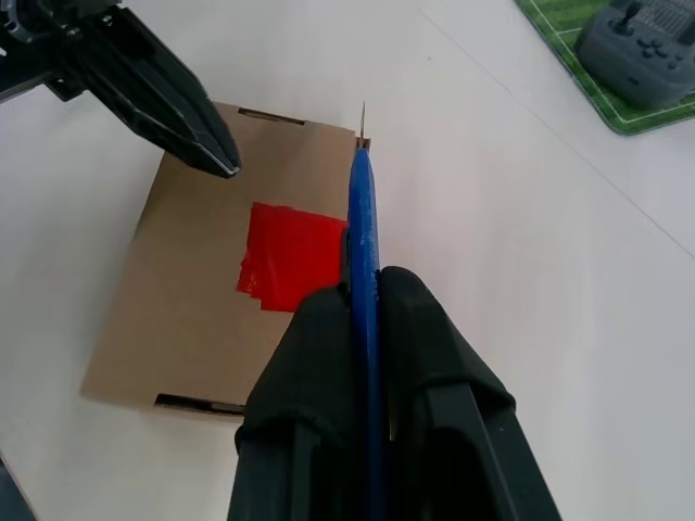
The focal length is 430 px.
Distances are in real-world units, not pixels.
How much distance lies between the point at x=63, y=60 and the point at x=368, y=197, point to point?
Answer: approximately 130 millimetres
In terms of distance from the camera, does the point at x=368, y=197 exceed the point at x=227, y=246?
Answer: no
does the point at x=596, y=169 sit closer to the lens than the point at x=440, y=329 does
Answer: no
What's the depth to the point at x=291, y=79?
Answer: approximately 326 millimetres
